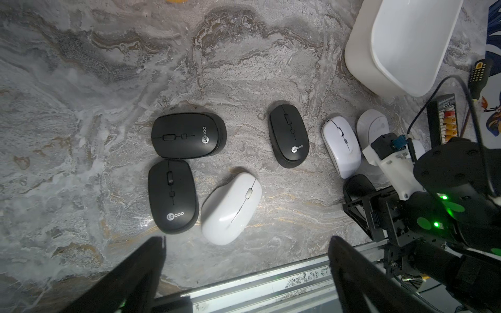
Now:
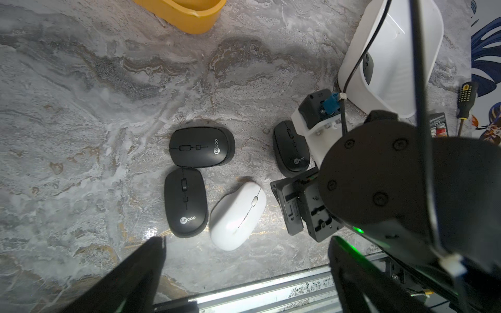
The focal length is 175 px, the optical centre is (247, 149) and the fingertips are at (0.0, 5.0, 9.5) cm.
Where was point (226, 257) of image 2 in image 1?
[220, 251]
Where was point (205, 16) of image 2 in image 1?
out of view
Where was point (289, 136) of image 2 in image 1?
[286, 122]
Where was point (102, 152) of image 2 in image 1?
[75, 144]
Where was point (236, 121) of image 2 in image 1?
[227, 106]
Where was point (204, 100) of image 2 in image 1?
[190, 82]
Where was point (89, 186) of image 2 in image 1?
[63, 181]
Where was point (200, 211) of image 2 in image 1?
[188, 206]
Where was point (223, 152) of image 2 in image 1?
[213, 141]
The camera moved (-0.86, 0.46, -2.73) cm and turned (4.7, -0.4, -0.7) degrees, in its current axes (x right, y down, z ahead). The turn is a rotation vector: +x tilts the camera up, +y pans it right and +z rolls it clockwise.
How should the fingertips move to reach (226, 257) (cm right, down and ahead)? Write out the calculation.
Same point in image 1: (220, 251)
Lens distortion: small
Without the rotation = (220, 251) rotated by (-4.7, 0.4, 0.7) degrees = (218, 271)
Shift in y = 271 - 257 = 14 px
Pixels from centre = 271 - 149 = 122 px
Depth = (focal length * move down - pixels from centre * move ahead) / shift = (175 * 0.46 - 122 * (-2.73)) / 14 = (80.5 - (-333.06)) / 14 = 413.56 / 14 = 29.5 cm
Right of the camera ≈ -3.5 cm
Down from the camera ≈ 17.1 cm
From the fingertips = (right, down, depth) - fingertips = (-3.5, 17.1, 29.5) - (0.0, 5.0, 9.5) = (-3.5, 12.1, 20.0) cm
Between the fingers? no
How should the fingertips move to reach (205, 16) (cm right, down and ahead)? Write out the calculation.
Same point in image 1: out of view, so can't triangulate
Estimated depth ≈ 22.8 cm
Right of the camera ≈ -5.5 cm
Down from the camera ≈ -16.2 cm
From the fingertips = (right, down, depth) - fingertips = (-5.5, -16.2, 22.8) - (0.0, 5.0, 9.5) = (-5.5, -21.2, 13.3) cm
Between the fingers? no
